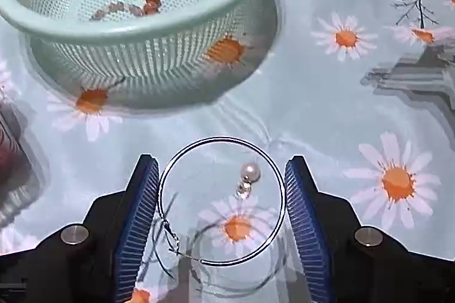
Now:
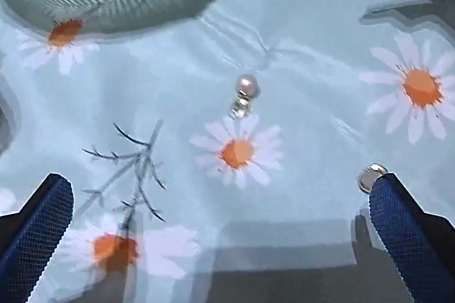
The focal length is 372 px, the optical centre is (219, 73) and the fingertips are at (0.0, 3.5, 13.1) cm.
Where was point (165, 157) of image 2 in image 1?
[177, 226]
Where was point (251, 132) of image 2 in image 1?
[250, 212]
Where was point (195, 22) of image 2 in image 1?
[210, 108]
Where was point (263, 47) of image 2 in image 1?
[267, 138]
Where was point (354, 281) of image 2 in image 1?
out of view
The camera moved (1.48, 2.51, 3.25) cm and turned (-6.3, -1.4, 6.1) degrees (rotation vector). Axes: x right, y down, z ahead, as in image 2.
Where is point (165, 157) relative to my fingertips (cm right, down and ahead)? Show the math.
Same point in image 1: (177, 226)
Lens distortion: large, but it has little effect on this depth
Without the rotation = (177, 226) rotated by (6.3, 1.4, -6.1) degrees = (201, 183)
Disparity in x = 201 − 165 = 36 px
Pixels from centre = 201 − 219 = -18 px
Depth = (focal length × move right − pixels from centre × move ahead) / disparity = (372 × 1.48 − (-18) × 3.25) / 36 = (550.56 − (-58.5)) / 36 = 609.06 / 36 = 16.9 cm
Right of the camera ≈ -2.5 cm
Down from the camera ≈ 4.0 cm
Offset = (right, down, depth) − fingertips = (-2.5, 4.0, 16.9) − (0.0, 3.5, 13.1) = (-2.5, 0.5, 3.8) cm
Would closing now pinch that exact spot? no
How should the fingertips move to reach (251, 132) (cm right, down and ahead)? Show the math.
Same point in image 1: (250, 212)
Lens distortion: too large to triangulate
Depth by eye ≈ 17.3 cm
Right of the camera = (x − centre x) × depth / focal length = (251 − 219) × 17.3 / 372 = 1.5 cm
Down from the camera = (y − centre y) × depth / focal length = (132 − 73) × 17.3 / 372 = 2.7 cm
Offset = (right, down, depth) − fingertips = (1.5, 2.7, 17.3) − (0.0, 3.5, 13.1) = (1.5, -0.8, 4.2) cm
Would closing now pinch that exact spot? no
